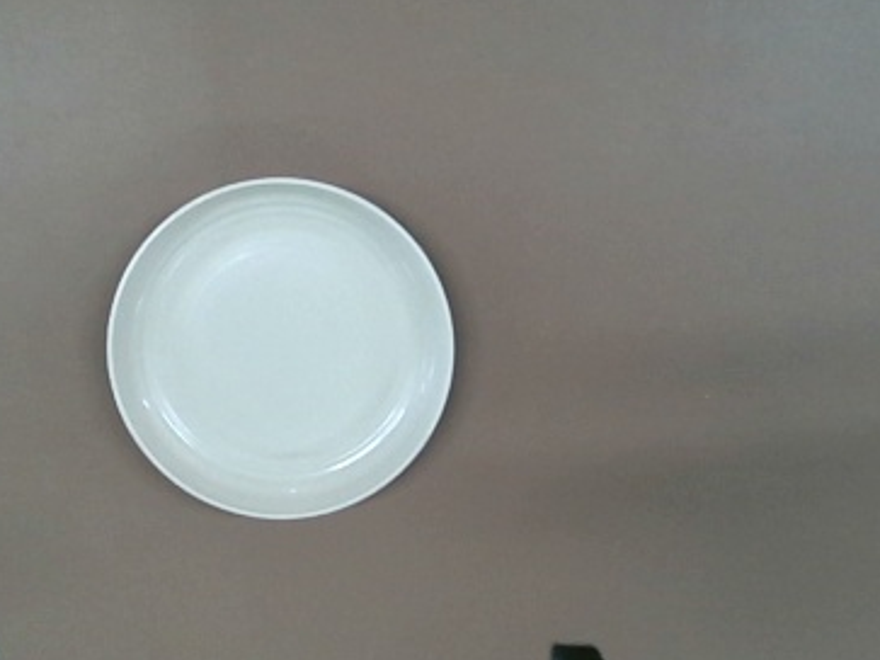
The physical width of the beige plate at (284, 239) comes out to 198 millimeters.
